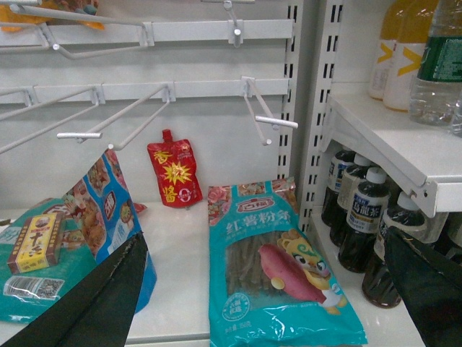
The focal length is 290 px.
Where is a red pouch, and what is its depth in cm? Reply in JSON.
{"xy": [172, 157], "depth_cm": 63.0}
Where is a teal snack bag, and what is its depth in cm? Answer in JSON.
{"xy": [276, 294], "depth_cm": 40.8}
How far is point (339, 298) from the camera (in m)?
0.41
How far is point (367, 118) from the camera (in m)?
0.45
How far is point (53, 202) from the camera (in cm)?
59.3
